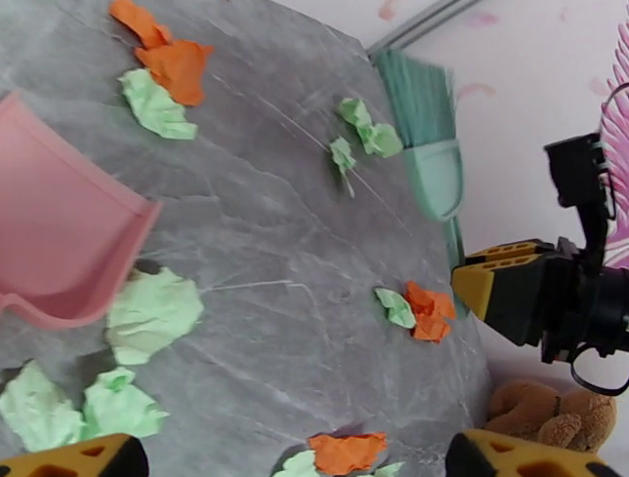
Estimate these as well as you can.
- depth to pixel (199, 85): 0.363 metres
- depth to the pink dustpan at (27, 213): 0.209 metres
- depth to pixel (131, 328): 0.235 metres
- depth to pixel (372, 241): 0.479 metres
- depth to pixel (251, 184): 0.366 metres
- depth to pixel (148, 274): 0.263 metres
